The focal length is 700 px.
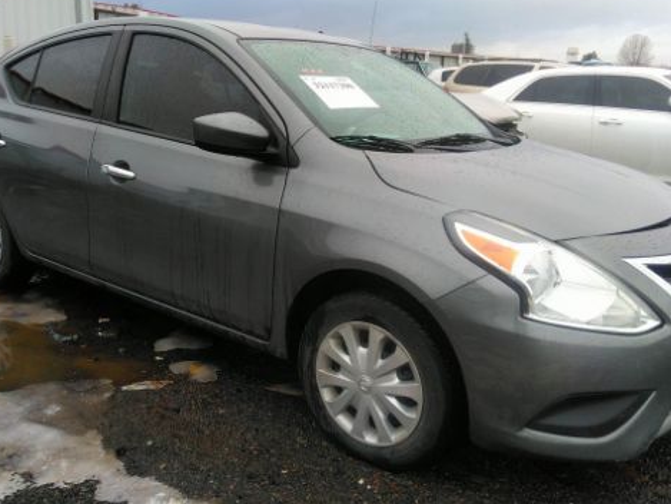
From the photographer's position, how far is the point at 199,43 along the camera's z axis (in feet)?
10.5

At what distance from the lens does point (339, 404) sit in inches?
107

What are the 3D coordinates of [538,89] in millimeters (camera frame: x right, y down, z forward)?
(2338, -1873, 8170)

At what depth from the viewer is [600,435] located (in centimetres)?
230

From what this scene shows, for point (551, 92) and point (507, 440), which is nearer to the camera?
point (507, 440)

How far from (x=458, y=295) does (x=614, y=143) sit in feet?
19.5

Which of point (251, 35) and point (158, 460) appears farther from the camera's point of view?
point (251, 35)

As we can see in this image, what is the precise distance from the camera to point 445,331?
2.34 meters

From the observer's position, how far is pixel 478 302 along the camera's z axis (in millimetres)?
2264

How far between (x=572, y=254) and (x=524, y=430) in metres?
0.60

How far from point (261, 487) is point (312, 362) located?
0.51m

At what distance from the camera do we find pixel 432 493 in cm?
254

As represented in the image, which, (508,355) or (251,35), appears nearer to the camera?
(508,355)

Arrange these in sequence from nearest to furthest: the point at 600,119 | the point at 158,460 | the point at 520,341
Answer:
1. the point at 520,341
2. the point at 158,460
3. the point at 600,119

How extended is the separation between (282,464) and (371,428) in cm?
37

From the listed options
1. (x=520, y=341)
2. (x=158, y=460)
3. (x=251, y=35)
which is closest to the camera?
(x=520, y=341)

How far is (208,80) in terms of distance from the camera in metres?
3.16

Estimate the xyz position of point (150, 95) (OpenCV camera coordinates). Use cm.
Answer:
(-89, -76, 335)

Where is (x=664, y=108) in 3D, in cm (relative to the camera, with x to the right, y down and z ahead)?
(337, -147, 732)

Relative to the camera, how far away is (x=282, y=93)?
9.57 ft

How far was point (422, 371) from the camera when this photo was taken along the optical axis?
243 centimetres

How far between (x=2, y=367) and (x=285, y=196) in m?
1.78

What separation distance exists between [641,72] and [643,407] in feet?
20.4
